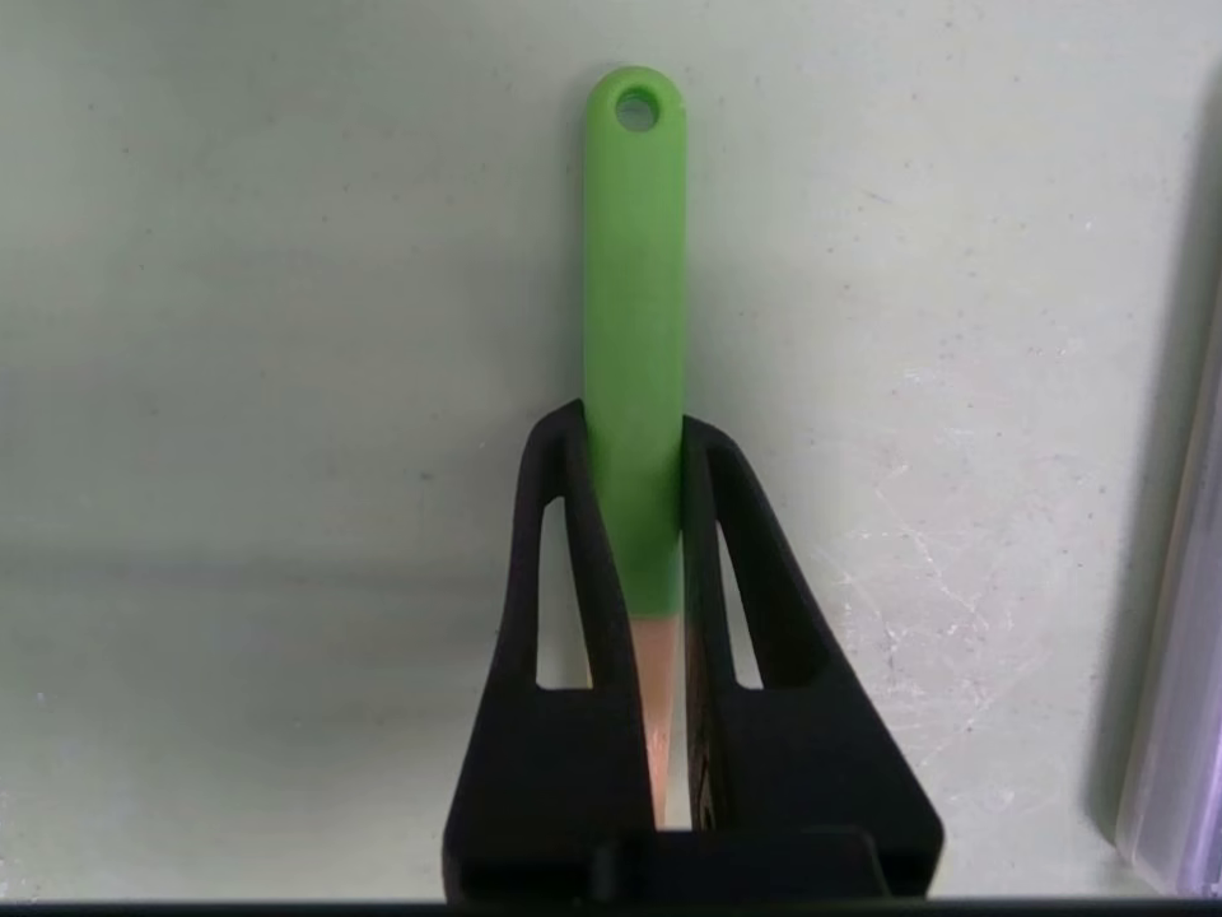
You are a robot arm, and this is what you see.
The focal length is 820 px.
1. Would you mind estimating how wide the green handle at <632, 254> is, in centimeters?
Around 1.4 cm
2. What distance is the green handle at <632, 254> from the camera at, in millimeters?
Around 111 mm
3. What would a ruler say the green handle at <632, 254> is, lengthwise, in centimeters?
Around 7.6 cm
